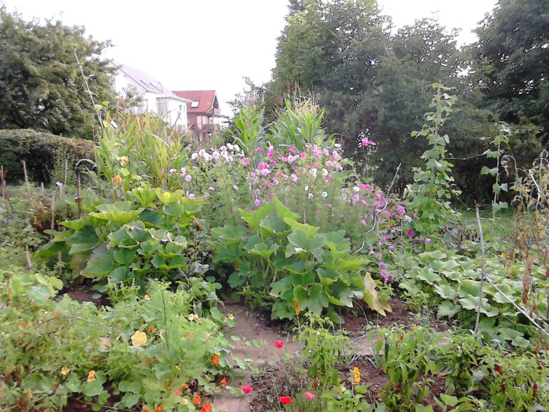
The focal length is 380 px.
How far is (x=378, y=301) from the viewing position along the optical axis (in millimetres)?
2637

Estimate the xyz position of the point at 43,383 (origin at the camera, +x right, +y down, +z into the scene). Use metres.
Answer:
(-0.83, 0.63, 1.37)

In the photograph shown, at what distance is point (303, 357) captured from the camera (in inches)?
64.6

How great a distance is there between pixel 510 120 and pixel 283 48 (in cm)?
669

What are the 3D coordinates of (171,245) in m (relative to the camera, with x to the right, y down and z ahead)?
(-0.71, 0.28, 2.66)

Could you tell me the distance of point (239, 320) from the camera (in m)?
2.61

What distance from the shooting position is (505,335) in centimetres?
207

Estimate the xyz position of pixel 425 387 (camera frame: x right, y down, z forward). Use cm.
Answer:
(60, 72, 152)

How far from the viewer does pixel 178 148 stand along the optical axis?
4.75m

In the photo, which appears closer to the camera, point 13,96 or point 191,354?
point 191,354

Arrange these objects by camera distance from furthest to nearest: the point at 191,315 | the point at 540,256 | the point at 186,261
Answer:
the point at 186,261 > the point at 540,256 > the point at 191,315

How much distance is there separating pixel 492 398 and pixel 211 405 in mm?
1147

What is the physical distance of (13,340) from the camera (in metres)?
1.40

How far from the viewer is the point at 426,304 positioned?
101 inches

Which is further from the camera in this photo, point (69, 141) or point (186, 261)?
point (69, 141)

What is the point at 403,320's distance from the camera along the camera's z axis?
2.57m

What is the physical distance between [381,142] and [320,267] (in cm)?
795

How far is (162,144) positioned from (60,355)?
3146 mm

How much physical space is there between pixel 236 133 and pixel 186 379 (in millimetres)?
7910

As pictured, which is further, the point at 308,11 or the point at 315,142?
the point at 308,11

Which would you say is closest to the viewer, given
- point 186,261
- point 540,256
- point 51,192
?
point 540,256

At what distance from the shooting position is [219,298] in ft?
9.44

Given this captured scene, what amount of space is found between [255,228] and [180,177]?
1.83 meters
